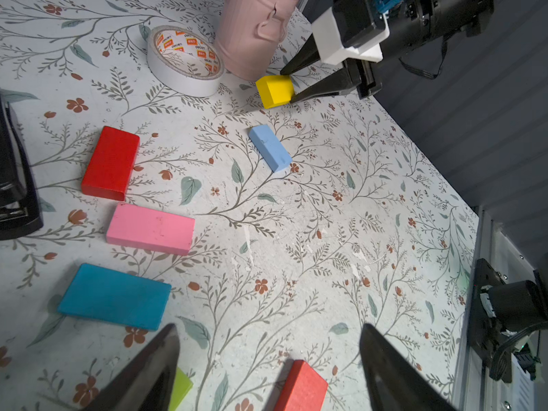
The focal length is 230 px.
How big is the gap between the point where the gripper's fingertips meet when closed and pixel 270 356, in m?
0.122

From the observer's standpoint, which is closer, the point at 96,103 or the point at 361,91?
the point at 96,103

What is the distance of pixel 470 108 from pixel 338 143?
0.377m

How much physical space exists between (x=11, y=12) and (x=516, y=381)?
2.451ft

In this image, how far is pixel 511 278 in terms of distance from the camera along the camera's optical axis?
49.5 cm

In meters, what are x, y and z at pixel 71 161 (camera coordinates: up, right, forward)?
(0.034, -0.170, 0.188)

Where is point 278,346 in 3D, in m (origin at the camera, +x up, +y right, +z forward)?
(-0.116, 0.004, 0.202)

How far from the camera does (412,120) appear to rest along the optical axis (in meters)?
0.621

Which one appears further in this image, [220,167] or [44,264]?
[220,167]

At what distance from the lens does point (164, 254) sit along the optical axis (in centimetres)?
19.2

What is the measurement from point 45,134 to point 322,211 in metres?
0.291

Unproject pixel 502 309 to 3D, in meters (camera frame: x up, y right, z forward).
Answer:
(-0.148, 0.345, 0.357)

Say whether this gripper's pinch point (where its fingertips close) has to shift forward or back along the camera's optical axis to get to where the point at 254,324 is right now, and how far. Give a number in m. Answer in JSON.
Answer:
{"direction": "forward", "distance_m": 0.106}

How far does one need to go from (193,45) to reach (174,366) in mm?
359

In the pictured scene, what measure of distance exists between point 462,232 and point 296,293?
17.32 inches

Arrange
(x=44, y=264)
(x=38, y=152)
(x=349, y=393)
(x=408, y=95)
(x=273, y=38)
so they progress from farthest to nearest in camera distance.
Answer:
(x=408, y=95), (x=273, y=38), (x=349, y=393), (x=38, y=152), (x=44, y=264)

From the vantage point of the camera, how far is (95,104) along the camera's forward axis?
0.222 meters

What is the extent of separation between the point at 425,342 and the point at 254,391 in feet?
0.770

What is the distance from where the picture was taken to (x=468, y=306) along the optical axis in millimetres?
372

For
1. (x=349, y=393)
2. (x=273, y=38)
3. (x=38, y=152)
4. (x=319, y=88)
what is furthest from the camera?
(x=273, y=38)

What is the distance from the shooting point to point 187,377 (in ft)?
0.493

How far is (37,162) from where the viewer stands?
17.6 centimetres

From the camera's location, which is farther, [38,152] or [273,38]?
[273,38]

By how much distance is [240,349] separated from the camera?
0.187 meters

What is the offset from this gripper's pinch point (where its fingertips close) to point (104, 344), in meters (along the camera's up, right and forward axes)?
(-0.036, -0.109, 0.053)

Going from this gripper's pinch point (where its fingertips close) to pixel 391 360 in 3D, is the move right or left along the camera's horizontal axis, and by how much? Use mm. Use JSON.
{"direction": "right", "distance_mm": 40}

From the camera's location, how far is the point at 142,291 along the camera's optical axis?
16.0 centimetres
